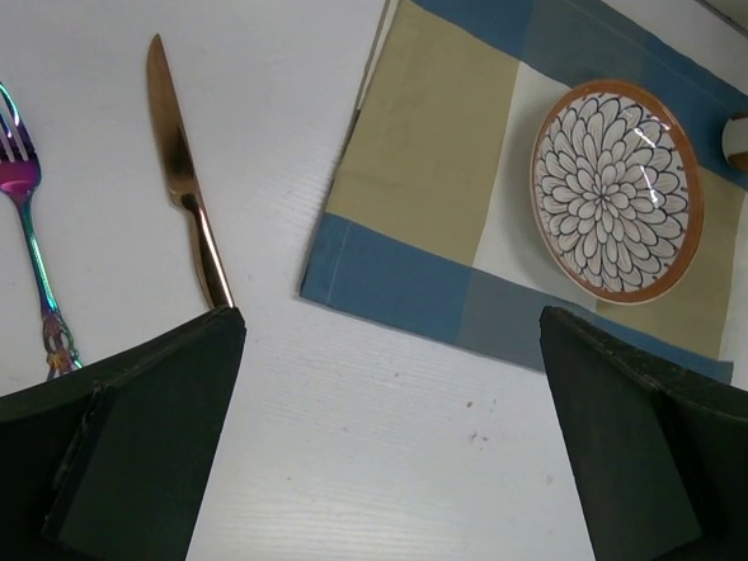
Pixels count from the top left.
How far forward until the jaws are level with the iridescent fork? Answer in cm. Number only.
15.3
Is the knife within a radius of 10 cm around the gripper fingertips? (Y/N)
N
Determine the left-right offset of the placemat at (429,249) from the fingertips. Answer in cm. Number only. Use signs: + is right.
+2.3
